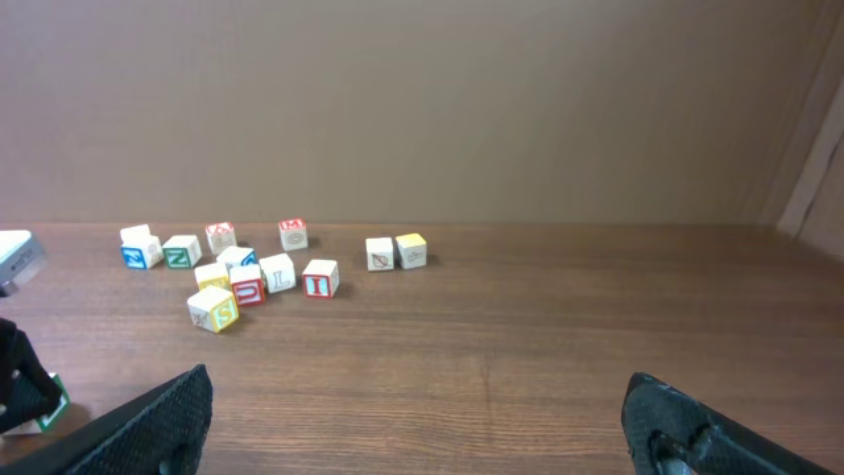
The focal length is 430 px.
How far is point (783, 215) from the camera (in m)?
0.627
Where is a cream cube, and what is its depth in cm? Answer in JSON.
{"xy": [277, 264], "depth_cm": 46.1}
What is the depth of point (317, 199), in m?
0.628
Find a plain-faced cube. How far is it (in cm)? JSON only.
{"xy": [412, 244], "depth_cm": 50.6}
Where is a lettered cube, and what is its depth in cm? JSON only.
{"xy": [212, 305], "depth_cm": 39.3}
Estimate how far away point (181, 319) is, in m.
0.421
